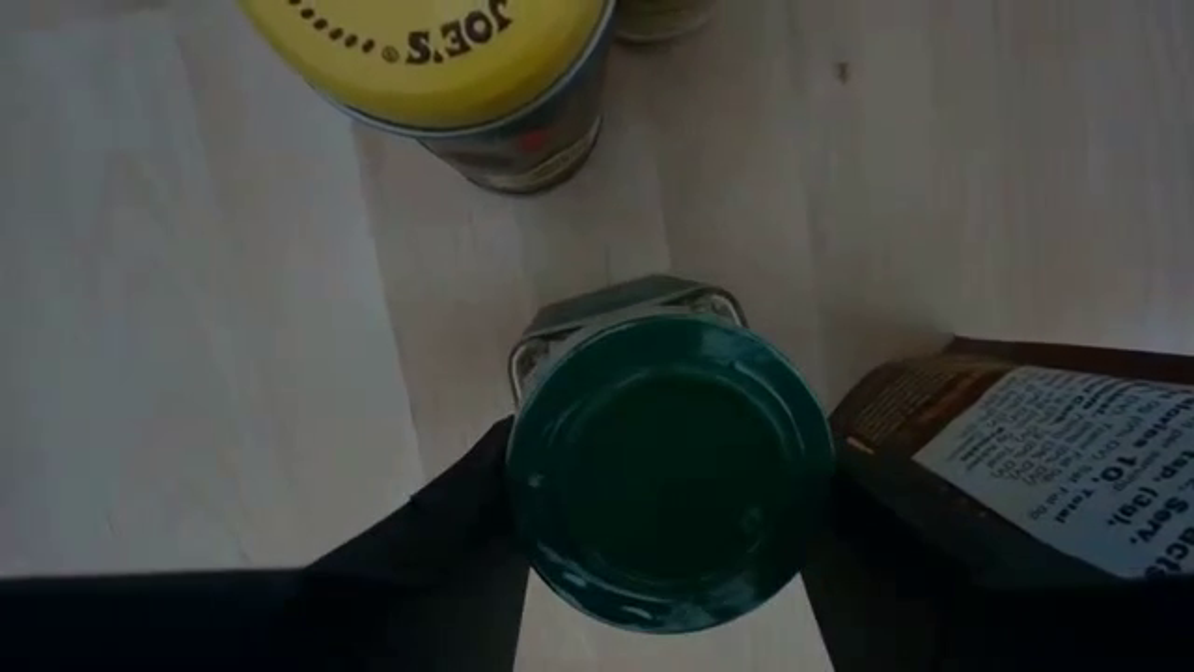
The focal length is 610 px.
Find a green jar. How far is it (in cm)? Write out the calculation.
Location: (668, 463)
Edge pixels: (517, 421), (826, 495)
Size in pixels = √((826 − 517)² + (495 − 421)²) = 318 px
Real size ≈ 4.2 cm
Depth = focal length × real size ÷ size in pixels = 610 × 4.2 ÷ 318 = 8.1 cm
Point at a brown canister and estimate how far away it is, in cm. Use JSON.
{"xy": [471, 75], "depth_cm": 7.4}
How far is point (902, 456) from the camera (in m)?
0.147
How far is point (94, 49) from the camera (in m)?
0.171
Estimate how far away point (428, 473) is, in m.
0.190
